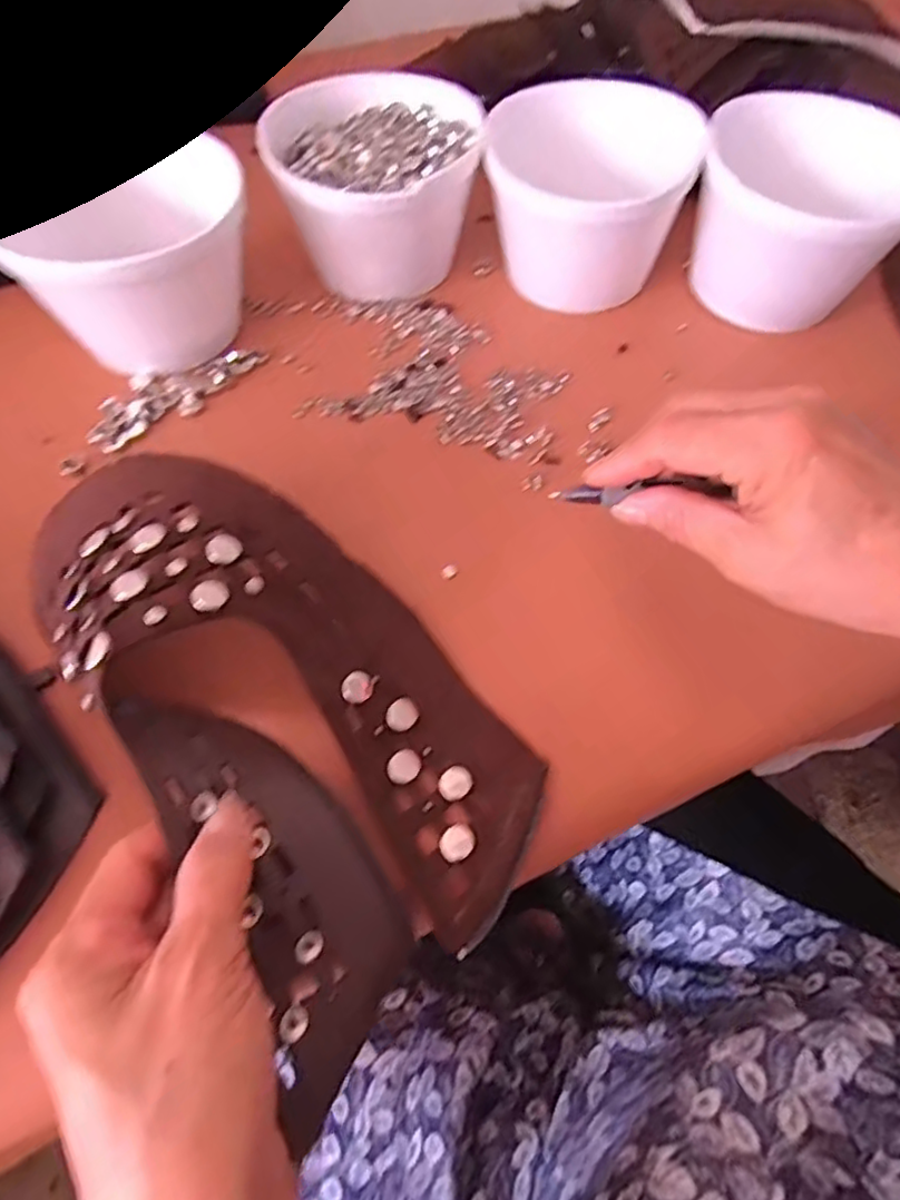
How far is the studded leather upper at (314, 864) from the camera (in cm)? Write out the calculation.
Opposite edges: (70, 489), (350, 1070)
True size ≈ 24.5 cm
Size in pixels = √((350 − 70)² + (1070 − 489)²) = 645 px
Focal length ≈ 680 px
Depth = focal length × true size / size in pixels = 680 × 24.5 / 645 = 25.8 cm
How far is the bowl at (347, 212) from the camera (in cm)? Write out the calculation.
Opposite edges: (370, 72), (370, 302)
True size ≈ 13.9 cm
Size in pixels = 302 − 72 = 230 px
Depth = focal length × true size / size in pixels = 680 × 13.9 / 230 = 41.1 cm
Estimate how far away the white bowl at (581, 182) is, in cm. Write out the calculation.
Opposite edges: (595, 79), (595, 313)
True size ≈ 13.9 cm
Size in pixels = 313 − 79 = 234 px
Depth = focal length × true size / size in pixels = 680 × 13.9 / 234 = 40.4 cm
